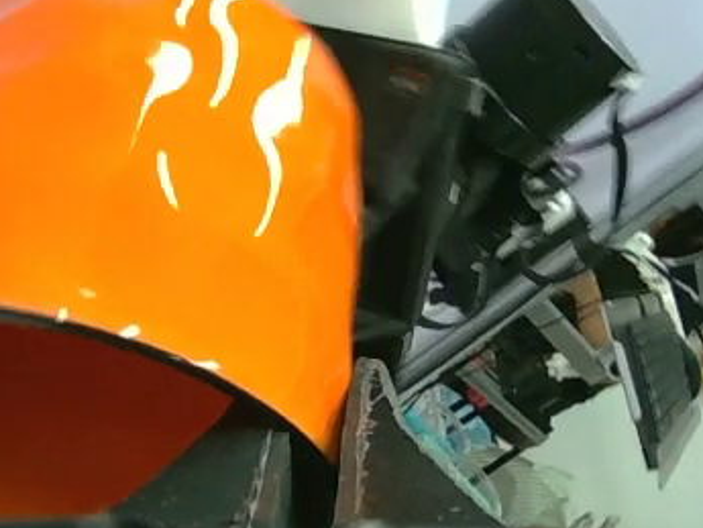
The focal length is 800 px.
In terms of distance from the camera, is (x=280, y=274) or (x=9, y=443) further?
(x=9, y=443)

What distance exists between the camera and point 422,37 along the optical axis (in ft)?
0.749

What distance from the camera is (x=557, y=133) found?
295 millimetres

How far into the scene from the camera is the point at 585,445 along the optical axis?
2.886m

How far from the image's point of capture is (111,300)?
95 mm

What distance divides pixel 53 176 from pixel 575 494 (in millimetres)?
2947

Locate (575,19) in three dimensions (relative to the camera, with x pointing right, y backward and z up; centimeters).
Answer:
(7.5, -26.8, 8.1)

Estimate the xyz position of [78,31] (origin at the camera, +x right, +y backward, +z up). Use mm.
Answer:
(-40, -117, 34)

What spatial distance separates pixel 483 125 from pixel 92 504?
0.198m

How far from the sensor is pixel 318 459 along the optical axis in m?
0.093

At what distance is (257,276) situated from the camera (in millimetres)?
110

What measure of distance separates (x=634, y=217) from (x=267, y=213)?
765 mm

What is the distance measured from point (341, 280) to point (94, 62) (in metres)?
0.049

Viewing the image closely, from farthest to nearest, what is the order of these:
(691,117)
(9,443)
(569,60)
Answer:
1. (691,117)
2. (569,60)
3. (9,443)

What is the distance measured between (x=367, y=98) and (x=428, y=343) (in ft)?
2.367

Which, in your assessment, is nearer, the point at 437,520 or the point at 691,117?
the point at 437,520

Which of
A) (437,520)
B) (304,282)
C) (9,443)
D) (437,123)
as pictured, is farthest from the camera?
(437,123)

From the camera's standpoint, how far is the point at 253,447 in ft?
0.315

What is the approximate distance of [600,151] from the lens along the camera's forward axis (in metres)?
0.820

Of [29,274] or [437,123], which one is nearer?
[29,274]

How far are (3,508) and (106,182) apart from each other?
7.4 cm

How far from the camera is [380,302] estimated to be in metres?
0.233

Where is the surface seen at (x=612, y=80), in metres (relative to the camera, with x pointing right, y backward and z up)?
(0.092, -0.281, 0.064)
